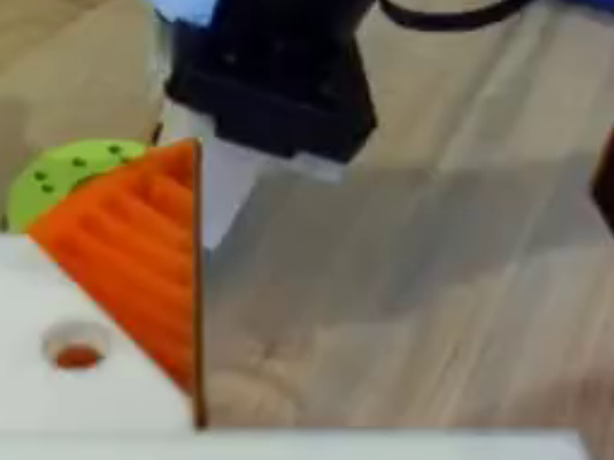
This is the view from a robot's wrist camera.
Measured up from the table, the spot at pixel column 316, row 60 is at 13.5 centimeters.
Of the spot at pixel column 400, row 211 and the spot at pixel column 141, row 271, the spot at pixel column 400, row 211 is lower.
